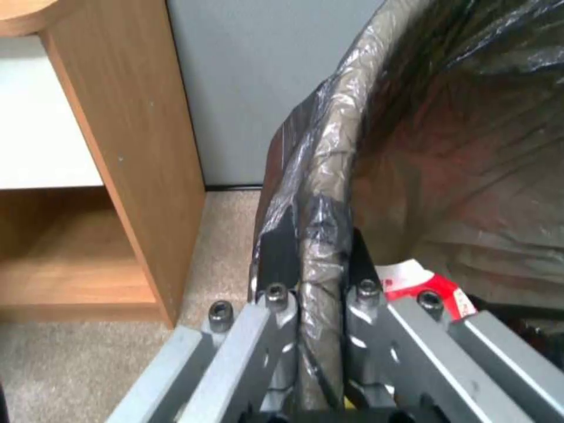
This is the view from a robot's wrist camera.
Operator: Point (x=31, y=60) or point (x=162, y=197), farther from camera?
Robot: Point (x=162, y=197) is further away.
Operator: Would you say point (x=161, y=60) is behind point (x=190, y=243), depth-wise, from the camera's view?
Robot: No
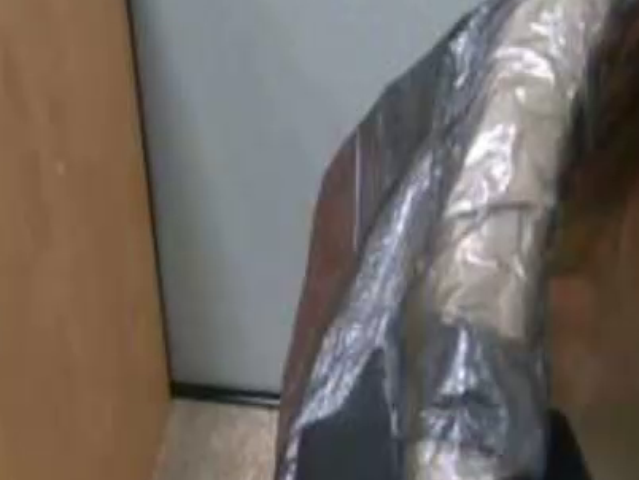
Operator: Point (x=123, y=150) or point (x=3, y=78), farther from camera?
Robot: Point (x=123, y=150) is further away.
